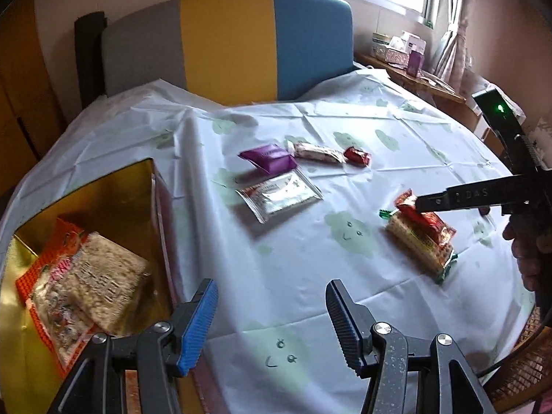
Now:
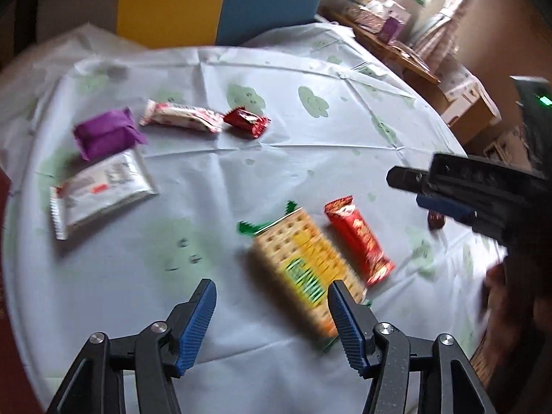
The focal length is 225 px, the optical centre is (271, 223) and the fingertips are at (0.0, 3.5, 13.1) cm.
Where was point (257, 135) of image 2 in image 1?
[366, 164]
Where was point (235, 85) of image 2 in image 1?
[337, 131]
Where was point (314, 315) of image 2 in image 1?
[430, 260]
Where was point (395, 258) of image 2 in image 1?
[464, 232]
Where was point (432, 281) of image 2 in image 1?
[490, 247]
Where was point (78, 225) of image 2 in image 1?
[274, 214]
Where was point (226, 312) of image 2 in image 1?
[384, 261]
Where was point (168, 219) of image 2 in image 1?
[335, 212]
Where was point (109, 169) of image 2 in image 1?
[287, 181]
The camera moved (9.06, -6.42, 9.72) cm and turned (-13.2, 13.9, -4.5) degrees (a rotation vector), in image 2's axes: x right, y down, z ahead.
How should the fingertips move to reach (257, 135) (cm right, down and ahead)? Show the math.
In image 1: (366, 164)
Lens distortion: too large to triangulate
Estimated depth ~ 20.9 cm
Right of the camera ~ -1.3 cm
Down from the camera ~ -8.7 cm
Offset = (right, down, depth) - fingertips = (-1.3, -8.7, 20.9) - (0.0, 3.5, 13.1) = (-1.3, -12.2, 7.8) cm
Between the fingers? no
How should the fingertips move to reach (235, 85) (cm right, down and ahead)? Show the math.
In image 1: (337, 131)
Lens distortion: too large to triangulate
Estimated depth ~ 23.9 cm
Right of the camera ~ -4.4 cm
Down from the camera ~ -17.2 cm
Offset = (right, down, depth) - fingertips = (-4.4, -17.2, 23.9) - (0.0, 3.5, 13.1) = (-4.4, -20.7, 10.8) cm
Between the fingers? no
